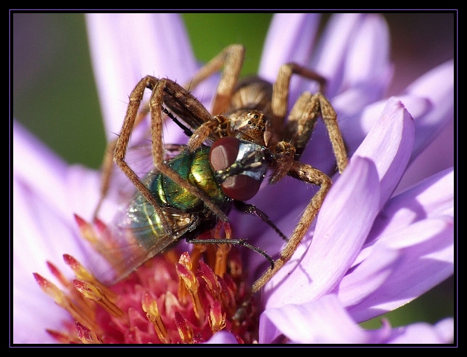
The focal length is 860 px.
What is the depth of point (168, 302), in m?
0.055
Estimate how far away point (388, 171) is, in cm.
4.8
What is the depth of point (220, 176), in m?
0.049
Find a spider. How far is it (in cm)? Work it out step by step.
Location: (230, 152)
Endpoints: (96, 211), (328, 103)
Apparent size = √((328 − 96)² + (211 − 103)²) = 256 px
Real size ≈ 1.5 cm
Distance = focal length × real size ÷ apparent size = 860 × 1.5 ÷ 256 = 5.0 cm
